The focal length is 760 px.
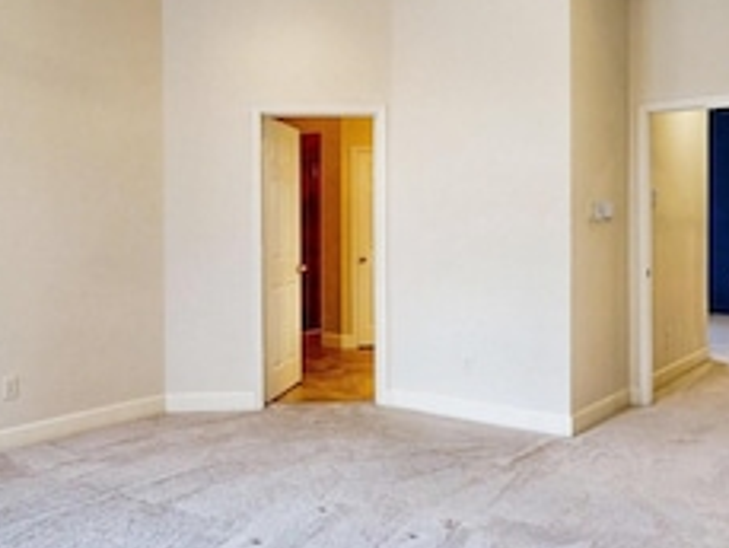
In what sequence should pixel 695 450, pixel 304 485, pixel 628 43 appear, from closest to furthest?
pixel 304 485
pixel 695 450
pixel 628 43

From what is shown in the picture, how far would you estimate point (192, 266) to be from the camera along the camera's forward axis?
5.03m

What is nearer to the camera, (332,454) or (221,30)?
(332,454)

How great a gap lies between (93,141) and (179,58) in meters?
0.88

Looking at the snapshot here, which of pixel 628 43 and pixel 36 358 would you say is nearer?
pixel 36 358

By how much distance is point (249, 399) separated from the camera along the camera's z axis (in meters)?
5.12

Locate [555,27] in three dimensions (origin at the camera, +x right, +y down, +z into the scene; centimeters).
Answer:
(110, -148, 459)

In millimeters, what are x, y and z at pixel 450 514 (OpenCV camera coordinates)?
(337, 1013, 3399)

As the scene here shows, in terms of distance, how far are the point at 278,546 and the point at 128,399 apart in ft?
7.11

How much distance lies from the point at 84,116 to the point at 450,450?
290 cm

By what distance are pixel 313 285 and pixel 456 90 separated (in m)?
3.58

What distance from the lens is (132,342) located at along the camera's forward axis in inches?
190

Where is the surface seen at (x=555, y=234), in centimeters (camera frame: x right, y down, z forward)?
(110, -26, 469)

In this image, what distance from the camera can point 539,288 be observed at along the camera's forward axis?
15.6ft

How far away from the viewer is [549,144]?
467 centimetres

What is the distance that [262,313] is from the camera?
5.12 m

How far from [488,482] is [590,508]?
1.58 ft

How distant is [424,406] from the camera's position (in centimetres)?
522

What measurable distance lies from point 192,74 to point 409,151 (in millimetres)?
1545

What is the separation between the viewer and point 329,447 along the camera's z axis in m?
4.32

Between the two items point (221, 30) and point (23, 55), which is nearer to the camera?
point (23, 55)

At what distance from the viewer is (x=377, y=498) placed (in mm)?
3558

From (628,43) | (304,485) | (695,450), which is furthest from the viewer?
(628,43)
